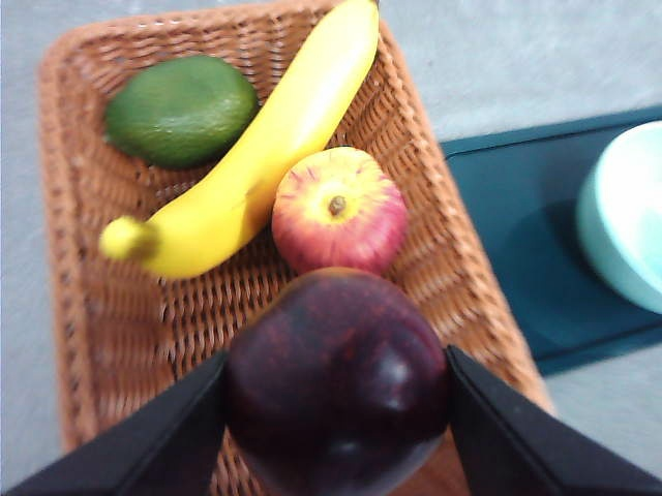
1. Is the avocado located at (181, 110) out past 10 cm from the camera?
Yes.
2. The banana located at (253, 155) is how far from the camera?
25.4 cm.
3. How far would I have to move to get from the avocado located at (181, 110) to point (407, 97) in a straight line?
12.6 cm.
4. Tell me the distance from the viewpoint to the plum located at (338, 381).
9.8 cm.
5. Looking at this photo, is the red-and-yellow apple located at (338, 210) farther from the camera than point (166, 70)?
No.
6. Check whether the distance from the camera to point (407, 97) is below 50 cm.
Yes.
